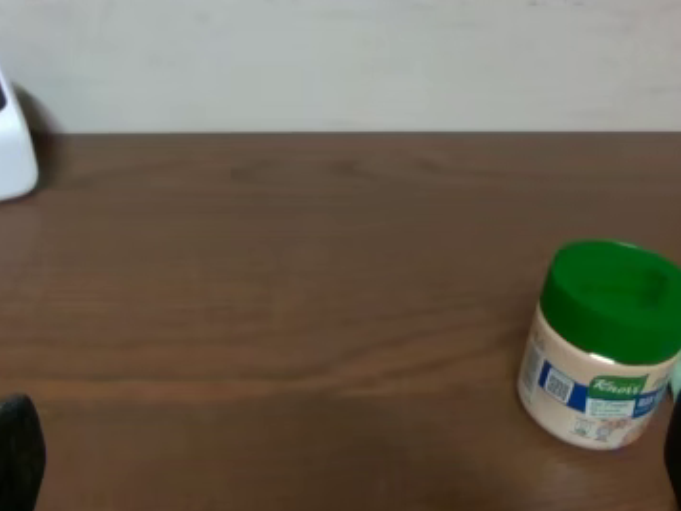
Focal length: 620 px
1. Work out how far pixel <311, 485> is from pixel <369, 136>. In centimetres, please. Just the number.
40.1
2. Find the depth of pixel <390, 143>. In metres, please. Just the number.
0.604
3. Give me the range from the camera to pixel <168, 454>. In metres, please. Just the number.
0.295
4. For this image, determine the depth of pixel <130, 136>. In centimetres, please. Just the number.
58.9
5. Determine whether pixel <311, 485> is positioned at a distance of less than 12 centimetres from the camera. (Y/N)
N.
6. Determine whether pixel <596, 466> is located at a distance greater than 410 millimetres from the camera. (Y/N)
N.
